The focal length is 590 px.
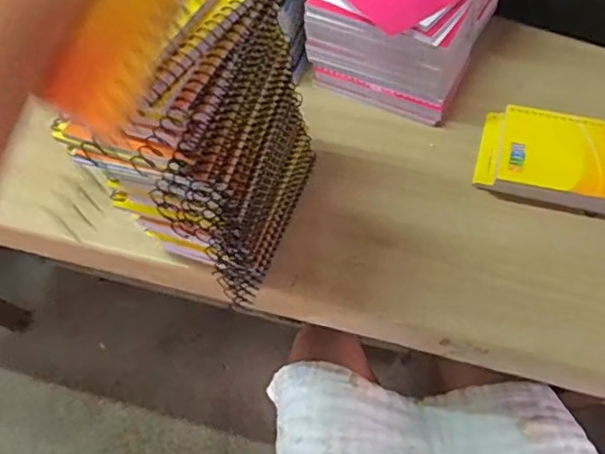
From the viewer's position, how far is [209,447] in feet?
4.414

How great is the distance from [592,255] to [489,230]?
8.6 cm

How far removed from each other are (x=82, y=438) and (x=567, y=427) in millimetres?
1142

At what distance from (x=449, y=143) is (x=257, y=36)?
257 mm

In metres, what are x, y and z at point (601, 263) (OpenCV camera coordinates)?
(0.248, 0.030, 0.472)

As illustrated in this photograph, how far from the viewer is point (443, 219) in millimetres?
505

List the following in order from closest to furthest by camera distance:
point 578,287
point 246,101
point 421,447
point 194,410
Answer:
point 246,101, point 578,287, point 421,447, point 194,410

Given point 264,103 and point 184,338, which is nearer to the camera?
point 264,103

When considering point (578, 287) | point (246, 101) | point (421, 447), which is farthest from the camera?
point (421, 447)

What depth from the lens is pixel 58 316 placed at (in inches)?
59.24

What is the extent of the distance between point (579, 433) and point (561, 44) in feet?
1.307

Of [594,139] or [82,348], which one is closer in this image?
[594,139]

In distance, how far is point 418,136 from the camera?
555mm

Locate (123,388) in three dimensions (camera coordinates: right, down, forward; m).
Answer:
(-0.409, 0.372, 1.436)

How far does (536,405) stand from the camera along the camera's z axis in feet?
1.973

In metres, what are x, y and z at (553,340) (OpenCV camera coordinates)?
(0.196, 0.088, 0.449)

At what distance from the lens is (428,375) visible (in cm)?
69.1

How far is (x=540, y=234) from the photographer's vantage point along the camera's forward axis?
19.19 inches

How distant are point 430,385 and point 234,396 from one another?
0.778 metres

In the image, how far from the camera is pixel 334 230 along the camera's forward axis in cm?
50.2

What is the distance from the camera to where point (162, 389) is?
141.8 cm

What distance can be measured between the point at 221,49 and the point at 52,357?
1.358 metres

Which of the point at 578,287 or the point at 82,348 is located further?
the point at 82,348
